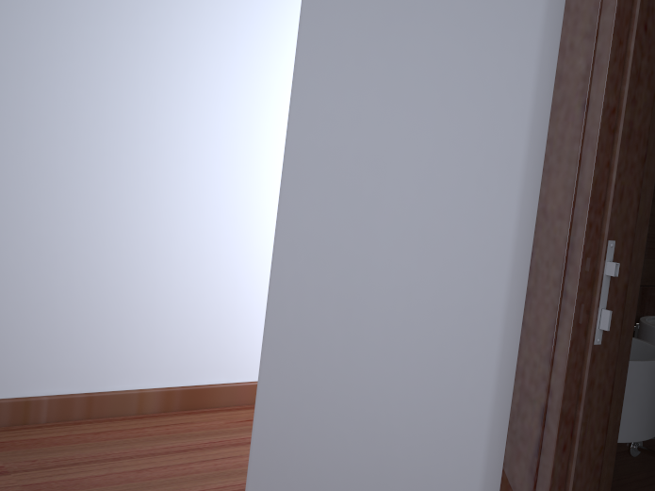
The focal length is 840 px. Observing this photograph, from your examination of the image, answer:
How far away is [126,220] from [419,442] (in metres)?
2.49

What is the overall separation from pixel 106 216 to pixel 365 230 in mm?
2279

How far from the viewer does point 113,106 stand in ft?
11.5

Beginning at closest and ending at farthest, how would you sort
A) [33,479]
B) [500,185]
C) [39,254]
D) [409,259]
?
[500,185]
[409,259]
[33,479]
[39,254]

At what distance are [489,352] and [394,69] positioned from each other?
1.72 feet

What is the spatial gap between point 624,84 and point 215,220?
9.62 feet

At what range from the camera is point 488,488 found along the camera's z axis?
1.23 m

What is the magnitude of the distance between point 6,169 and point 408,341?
2390 millimetres

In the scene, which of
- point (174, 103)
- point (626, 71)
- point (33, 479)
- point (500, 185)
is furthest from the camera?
point (174, 103)

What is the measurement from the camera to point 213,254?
3.85 meters

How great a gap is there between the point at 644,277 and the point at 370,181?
3.86 feet

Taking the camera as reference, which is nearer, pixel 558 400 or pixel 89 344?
pixel 558 400

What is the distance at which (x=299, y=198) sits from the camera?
167 cm

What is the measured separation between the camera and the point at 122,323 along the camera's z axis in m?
3.65

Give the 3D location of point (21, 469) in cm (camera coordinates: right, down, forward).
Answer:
(-106, 78, 300)

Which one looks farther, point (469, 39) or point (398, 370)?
point (398, 370)

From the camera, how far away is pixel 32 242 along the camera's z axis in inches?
133

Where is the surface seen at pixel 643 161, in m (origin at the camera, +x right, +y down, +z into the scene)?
(0.42, -0.11, 1.08)

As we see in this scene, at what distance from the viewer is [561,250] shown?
3.51 ft

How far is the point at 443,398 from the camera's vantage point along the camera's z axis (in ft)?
4.30

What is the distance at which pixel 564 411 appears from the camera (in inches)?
42.1

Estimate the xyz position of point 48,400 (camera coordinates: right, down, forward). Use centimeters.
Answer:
(-113, 63, 349)

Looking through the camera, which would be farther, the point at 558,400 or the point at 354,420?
the point at 354,420
